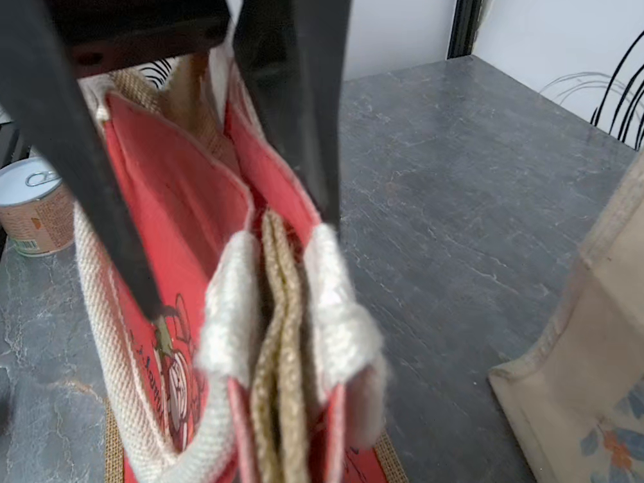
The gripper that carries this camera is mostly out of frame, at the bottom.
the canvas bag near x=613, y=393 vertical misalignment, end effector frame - 8.3 cm down
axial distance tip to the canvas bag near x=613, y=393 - 10.7 cm
